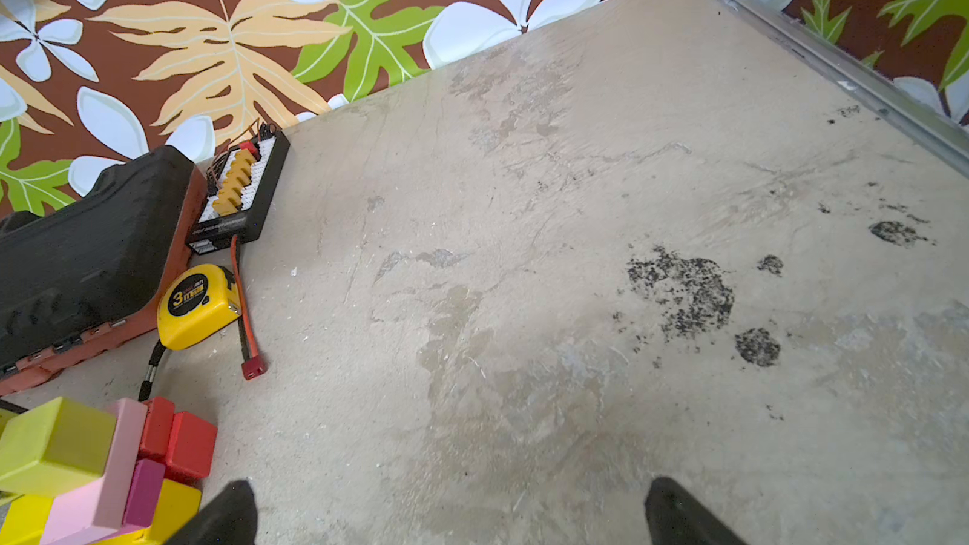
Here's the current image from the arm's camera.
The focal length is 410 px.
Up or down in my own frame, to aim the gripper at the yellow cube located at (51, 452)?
down
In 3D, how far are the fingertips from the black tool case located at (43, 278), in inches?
15.8 inches
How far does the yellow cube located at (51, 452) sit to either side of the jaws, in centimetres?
17.3 centimetres left
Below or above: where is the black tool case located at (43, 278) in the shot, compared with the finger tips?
above
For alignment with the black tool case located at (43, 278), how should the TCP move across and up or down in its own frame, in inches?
12.7 inches left and 2.6 inches down
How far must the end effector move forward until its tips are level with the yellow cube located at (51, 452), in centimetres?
6.6 centimetres
